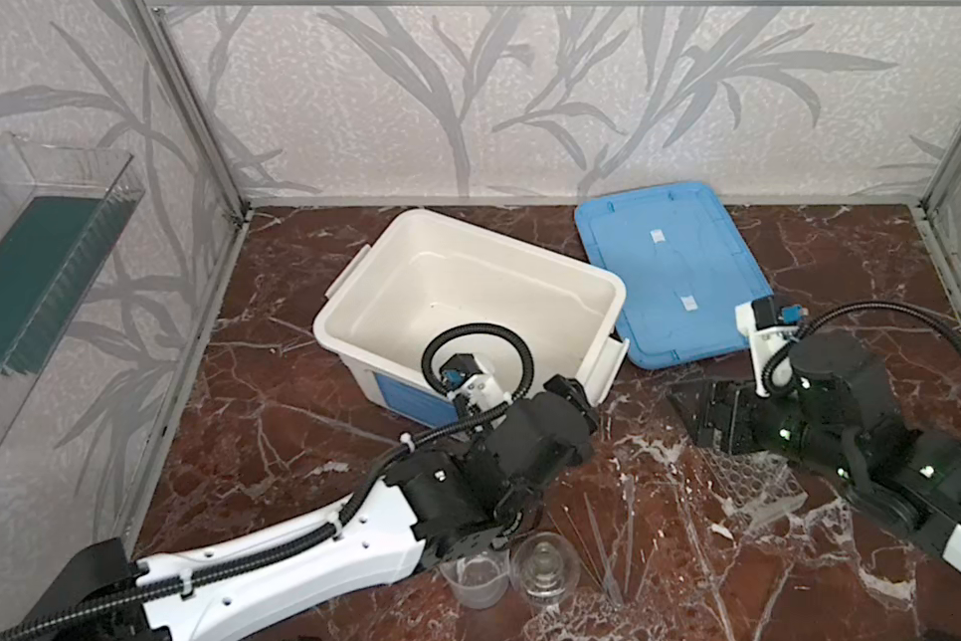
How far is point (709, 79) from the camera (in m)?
1.108
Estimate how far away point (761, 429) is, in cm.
66.5
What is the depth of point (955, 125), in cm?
116.6
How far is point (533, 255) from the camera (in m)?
0.938
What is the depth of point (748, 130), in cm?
118.4
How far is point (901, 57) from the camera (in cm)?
108.1
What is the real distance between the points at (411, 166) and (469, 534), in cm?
78.3
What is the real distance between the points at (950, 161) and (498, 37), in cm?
76.0
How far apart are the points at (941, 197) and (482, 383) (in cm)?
92.5
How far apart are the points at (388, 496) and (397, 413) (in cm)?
43.9
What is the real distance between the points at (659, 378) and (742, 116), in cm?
44.3
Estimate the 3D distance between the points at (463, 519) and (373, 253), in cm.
47.8
